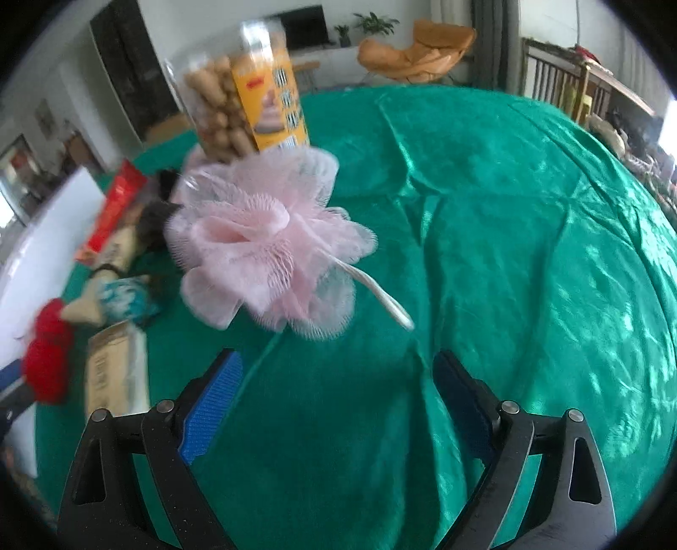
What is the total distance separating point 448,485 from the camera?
82 mm

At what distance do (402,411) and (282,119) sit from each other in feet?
0.73

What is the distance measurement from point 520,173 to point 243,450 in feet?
1.01

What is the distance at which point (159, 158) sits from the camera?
37.5cm

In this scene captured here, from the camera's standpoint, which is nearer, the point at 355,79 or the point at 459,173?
the point at 459,173

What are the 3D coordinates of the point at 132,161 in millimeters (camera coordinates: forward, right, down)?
(440, -494, -287)

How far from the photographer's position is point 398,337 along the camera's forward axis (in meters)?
0.13

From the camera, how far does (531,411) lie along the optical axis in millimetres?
91

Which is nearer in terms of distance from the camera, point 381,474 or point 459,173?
point 381,474

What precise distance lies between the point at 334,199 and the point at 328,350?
119mm

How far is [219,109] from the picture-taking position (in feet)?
0.52

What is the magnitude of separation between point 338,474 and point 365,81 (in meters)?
2.58

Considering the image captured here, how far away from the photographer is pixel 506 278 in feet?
0.45

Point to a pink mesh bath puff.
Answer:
[262,241]

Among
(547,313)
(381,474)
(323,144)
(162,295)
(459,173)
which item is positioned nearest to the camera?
(381,474)

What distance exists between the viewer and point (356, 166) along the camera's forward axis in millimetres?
221

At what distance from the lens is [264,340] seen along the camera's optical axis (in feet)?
0.46

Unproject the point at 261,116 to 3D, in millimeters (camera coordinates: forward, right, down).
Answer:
(171, -59, -128)
